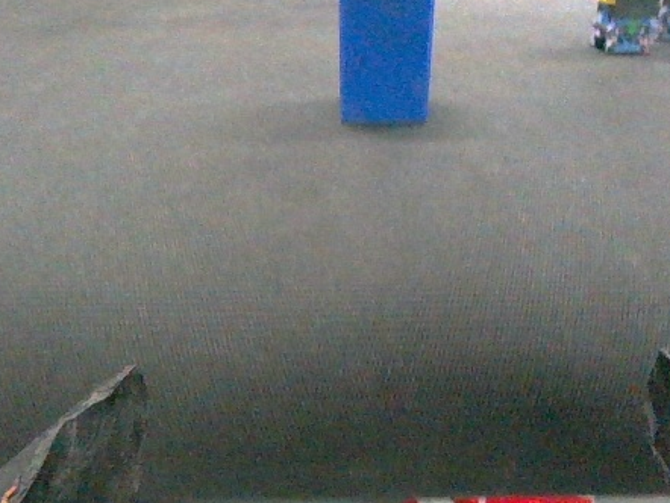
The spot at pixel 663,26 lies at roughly 46.8 centimeters from the camera.
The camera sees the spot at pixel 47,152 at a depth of 29.7 centimeters.
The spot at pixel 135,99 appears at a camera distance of 36.6 centimeters.
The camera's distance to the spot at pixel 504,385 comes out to 18.2 centimeters.
